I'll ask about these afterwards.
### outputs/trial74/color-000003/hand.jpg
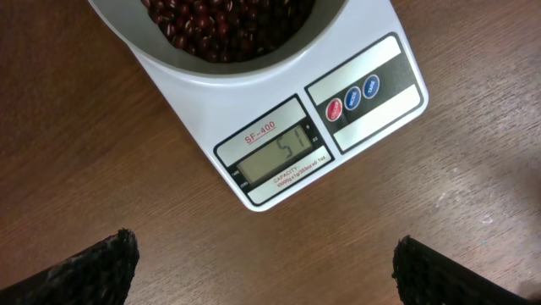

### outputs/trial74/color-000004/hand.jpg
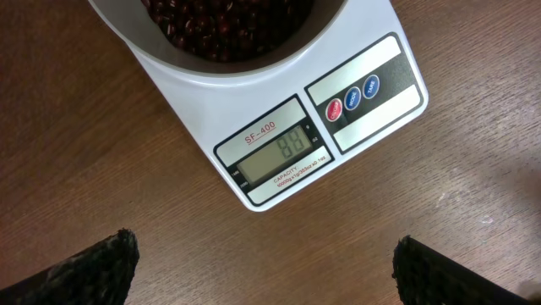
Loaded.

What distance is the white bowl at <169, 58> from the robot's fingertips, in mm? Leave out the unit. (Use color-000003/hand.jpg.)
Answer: 96
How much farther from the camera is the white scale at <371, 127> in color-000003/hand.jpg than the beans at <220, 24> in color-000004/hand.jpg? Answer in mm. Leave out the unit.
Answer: 48
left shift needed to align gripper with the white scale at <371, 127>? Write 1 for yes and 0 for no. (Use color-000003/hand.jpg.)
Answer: 0
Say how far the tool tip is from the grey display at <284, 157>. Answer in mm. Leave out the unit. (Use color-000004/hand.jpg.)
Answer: 104
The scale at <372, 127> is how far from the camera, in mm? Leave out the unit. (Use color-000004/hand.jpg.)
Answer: 194
